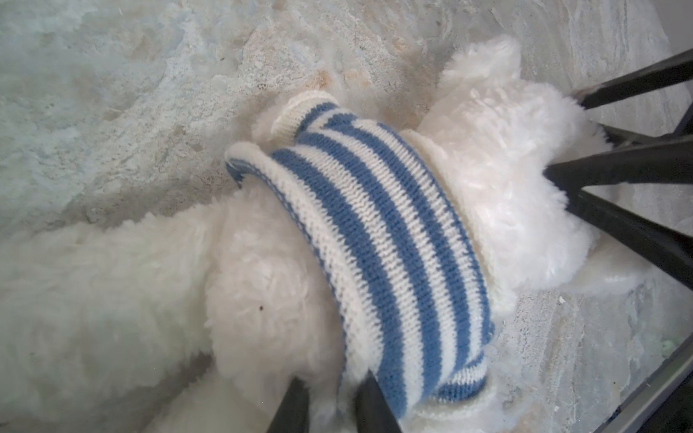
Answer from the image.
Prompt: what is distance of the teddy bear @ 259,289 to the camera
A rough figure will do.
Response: 9 cm.

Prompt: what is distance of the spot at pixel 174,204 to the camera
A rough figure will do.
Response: 15 cm.

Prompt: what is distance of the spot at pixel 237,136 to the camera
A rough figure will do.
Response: 17 cm.

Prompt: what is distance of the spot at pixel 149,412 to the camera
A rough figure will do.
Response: 13 cm.

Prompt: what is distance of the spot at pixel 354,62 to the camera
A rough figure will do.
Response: 22 cm.

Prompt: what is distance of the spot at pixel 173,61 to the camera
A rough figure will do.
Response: 17 cm.

